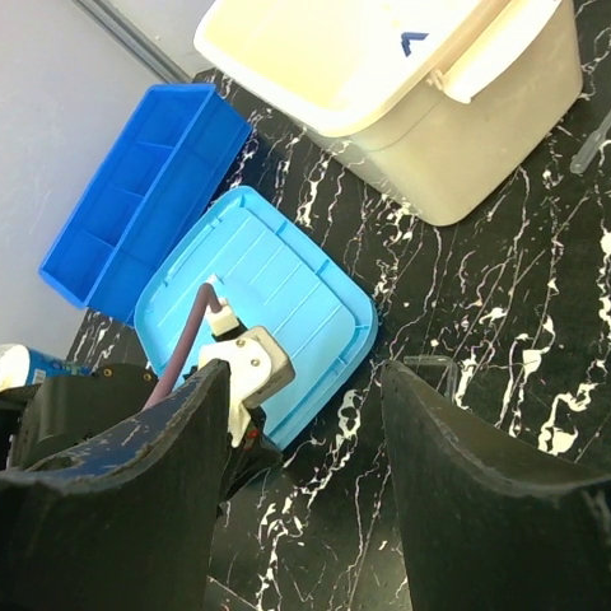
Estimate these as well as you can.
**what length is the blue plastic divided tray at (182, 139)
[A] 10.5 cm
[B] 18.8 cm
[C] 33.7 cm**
[C]

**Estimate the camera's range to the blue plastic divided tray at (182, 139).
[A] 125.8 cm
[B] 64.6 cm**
[B]

